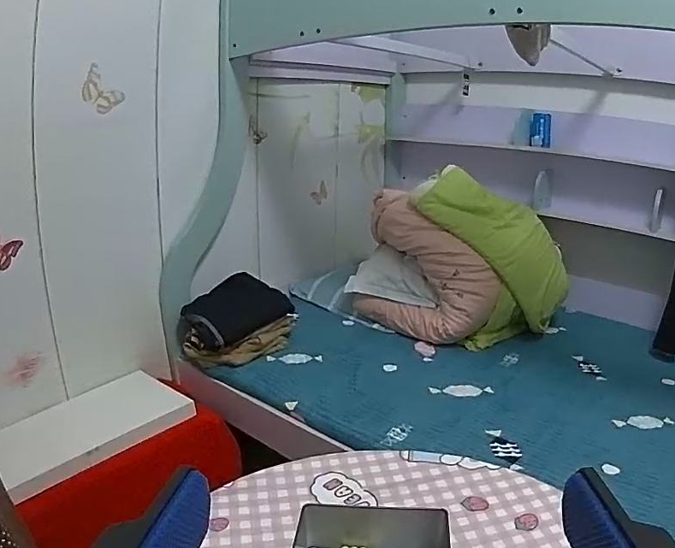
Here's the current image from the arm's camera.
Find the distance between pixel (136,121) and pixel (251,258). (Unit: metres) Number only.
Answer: 0.66
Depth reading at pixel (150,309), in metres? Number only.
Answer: 1.60
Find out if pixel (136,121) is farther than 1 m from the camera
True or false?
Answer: True.
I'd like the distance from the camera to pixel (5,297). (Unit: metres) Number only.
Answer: 1.23
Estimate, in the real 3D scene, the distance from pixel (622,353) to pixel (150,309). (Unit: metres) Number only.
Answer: 1.53
